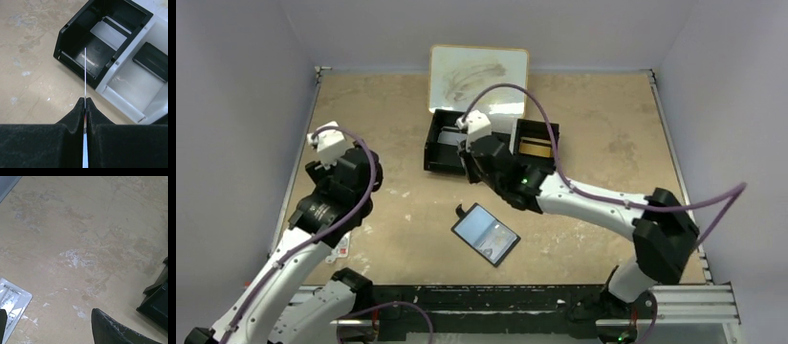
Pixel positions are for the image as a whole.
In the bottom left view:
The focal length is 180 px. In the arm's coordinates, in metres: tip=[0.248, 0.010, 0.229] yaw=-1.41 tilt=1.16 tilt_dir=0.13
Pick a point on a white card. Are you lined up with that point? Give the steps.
White card: at (2, 304)
Going straight down, the gripper lands at: (46, 330)
Offset right in the picture ≈ -0.087 m
Offset up in the picture ≈ 0.050 m
Picture right, in the arm's axes = (cos(yaw), sin(yaw)) = (cos(-1.41), sin(-1.41)) = (0.160, -0.987)
Picture up, in the arm's axes = (-sin(yaw), cos(yaw)) = (0.987, 0.160)
Move = offset right × picture right + offset up × picture up = -0.087 × (0.160, -0.987) + 0.050 × (0.987, 0.160) = (0.035, 0.094) m
Target = tip + move = (0.248, 0.010) + (0.035, 0.094) = (0.283, 0.104) m
Length of the move = √(0.035² + 0.094²) = 0.100 m
Lined up (within 0.02 m)? 0.100 ≥ 0.02, so no
